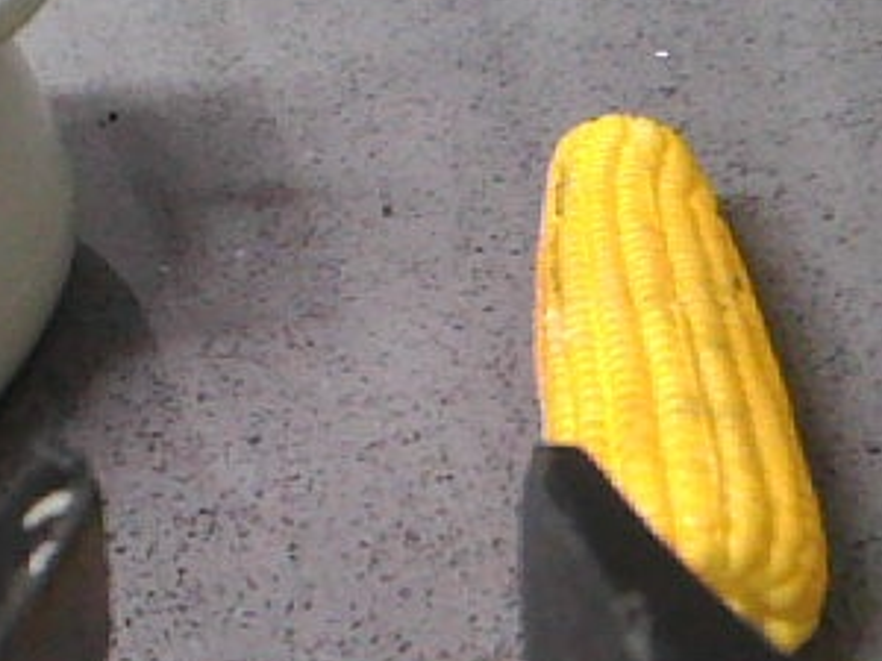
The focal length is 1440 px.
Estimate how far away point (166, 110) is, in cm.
54.5
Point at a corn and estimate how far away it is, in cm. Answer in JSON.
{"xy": [657, 365], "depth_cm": 28.8}
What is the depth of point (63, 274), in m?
0.428
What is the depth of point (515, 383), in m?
0.366
